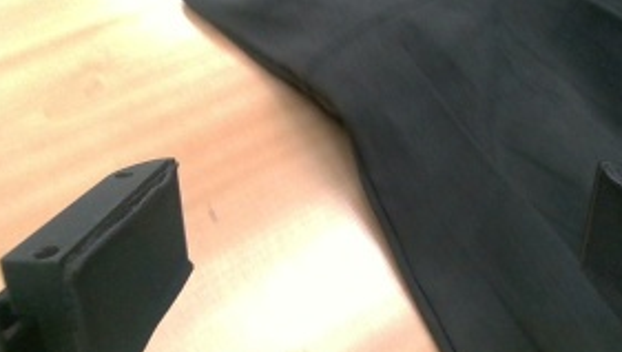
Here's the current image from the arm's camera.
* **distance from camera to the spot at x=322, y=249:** 0.196 m.
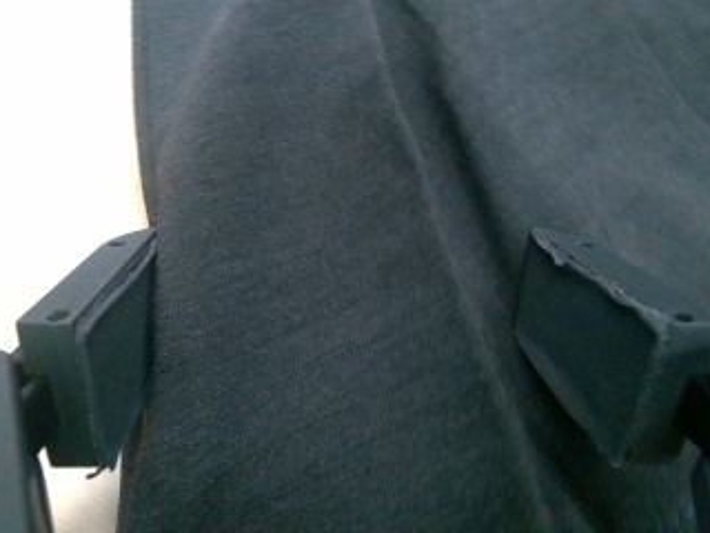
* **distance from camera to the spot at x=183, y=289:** 0.096 m.
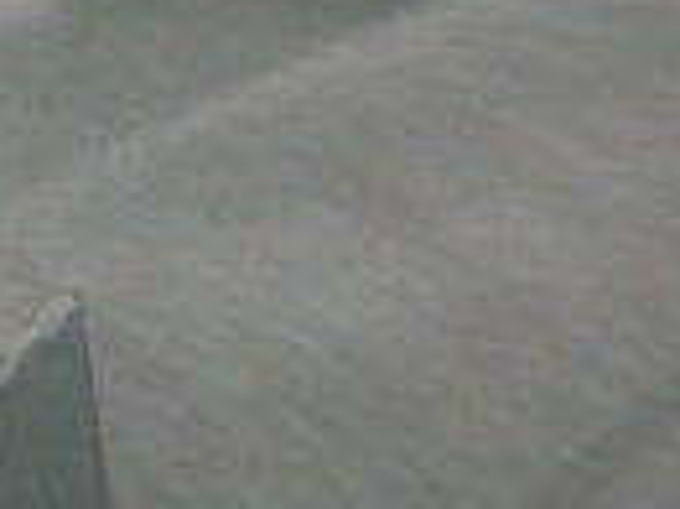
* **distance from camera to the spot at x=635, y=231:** 0.176 m.
